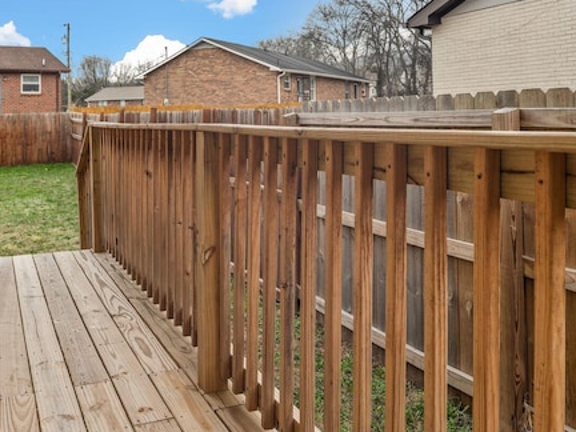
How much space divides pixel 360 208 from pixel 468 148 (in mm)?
343

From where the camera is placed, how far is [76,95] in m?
42.9

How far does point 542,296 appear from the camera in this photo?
107 centimetres

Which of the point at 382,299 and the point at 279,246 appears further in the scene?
the point at 382,299

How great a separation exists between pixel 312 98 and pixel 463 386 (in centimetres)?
2859

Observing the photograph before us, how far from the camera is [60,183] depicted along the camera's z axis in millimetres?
12195

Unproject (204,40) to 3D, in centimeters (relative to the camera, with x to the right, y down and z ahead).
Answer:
(-389, -815, 2950)

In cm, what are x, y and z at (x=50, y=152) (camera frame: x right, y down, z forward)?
(-637, -170, 1658)

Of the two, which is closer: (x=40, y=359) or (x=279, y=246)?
(x=279, y=246)

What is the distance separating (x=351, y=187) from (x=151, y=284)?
4.37 ft

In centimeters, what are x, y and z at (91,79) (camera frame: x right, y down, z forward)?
(-1466, -1020, 4650)

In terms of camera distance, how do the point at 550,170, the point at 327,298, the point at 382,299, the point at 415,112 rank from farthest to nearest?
the point at 382,299, the point at 415,112, the point at 327,298, the point at 550,170

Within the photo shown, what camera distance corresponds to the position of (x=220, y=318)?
2409 millimetres

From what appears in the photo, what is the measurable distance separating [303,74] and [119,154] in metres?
25.8

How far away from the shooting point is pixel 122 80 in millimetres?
48703

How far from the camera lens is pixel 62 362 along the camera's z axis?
8.83ft

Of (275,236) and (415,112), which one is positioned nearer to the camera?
(275,236)

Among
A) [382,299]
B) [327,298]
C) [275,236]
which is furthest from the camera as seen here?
[382,299]

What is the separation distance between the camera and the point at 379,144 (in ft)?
4.76

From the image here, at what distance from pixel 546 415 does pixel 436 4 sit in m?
12.2

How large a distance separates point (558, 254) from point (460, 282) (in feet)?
7.17

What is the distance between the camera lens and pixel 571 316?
2639 millimetres

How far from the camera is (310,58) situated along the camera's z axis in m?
37.8
